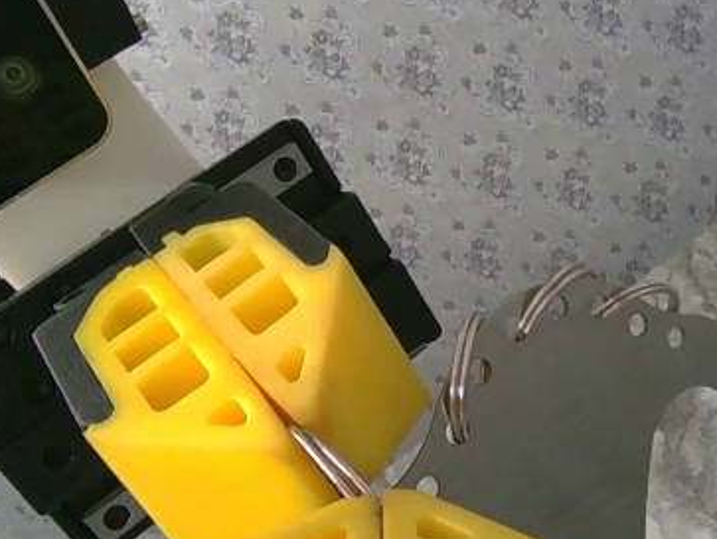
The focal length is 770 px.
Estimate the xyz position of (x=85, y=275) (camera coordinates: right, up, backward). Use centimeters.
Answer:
(-5.9, -0.1, -16.7)

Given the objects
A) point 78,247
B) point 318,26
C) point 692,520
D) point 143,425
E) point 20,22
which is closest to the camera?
point 143,425

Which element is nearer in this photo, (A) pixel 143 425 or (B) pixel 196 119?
(A) pixel 143 425

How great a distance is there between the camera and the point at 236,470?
11.0 cm

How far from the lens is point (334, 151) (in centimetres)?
73.7

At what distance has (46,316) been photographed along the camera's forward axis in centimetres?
16.5

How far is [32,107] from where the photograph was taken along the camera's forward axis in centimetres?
15.2

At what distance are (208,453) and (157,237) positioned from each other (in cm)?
5.9

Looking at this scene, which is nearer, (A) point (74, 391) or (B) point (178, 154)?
(A) point (74, 391)

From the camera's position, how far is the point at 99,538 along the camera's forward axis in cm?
18.5

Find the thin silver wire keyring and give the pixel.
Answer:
[453, 384]

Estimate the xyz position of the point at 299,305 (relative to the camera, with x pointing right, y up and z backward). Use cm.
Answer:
(-1.0, -0.6, -12.5)

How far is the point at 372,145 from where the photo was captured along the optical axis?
2.421 feet

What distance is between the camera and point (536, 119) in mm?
750

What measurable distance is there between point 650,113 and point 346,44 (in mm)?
315

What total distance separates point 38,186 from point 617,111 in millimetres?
694

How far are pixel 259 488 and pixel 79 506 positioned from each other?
91mm

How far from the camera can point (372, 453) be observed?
0.117m
